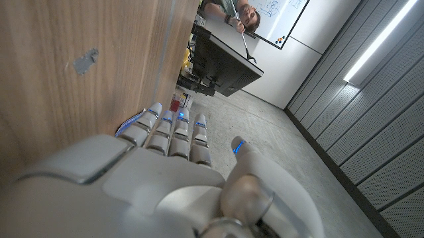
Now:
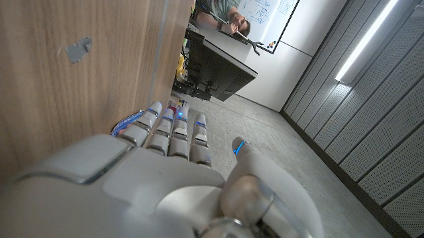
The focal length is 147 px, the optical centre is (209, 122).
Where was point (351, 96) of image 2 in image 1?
[358, 98]
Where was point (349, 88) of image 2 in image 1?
[357, 90]
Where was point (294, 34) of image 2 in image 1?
[304, 30]
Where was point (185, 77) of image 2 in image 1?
[190, 70]
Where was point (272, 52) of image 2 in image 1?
[280, 48]
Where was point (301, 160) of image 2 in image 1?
[302, 160]
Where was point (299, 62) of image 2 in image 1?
[308, 59]
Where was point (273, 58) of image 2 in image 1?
[281, 54]
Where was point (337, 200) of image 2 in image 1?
[334, 202]
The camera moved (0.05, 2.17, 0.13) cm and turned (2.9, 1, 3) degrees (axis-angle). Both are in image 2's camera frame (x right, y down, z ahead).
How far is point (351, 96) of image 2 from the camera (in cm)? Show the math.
Match in image 1: (358, 98)
Lens distortion: small
With the camera's turn undone = (358, 98) rotated by (-2.9, -1, -3) degrees = (350, 98)
Disparity in y = 98 - 96 = 2 px, too small to triangulate
Depth ≈ 145.1 cm
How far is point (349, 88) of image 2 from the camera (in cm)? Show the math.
Match in image 1: (357, 90)
Lens distortion: small
With the camera's turn undone = (357, 90) rotated by (-2.9, -1, -3) degrees = (349, 91)
Disparity in y = 91 - 88 = 3 px, too small to triangulate
Depth ≈ 148.9 cm
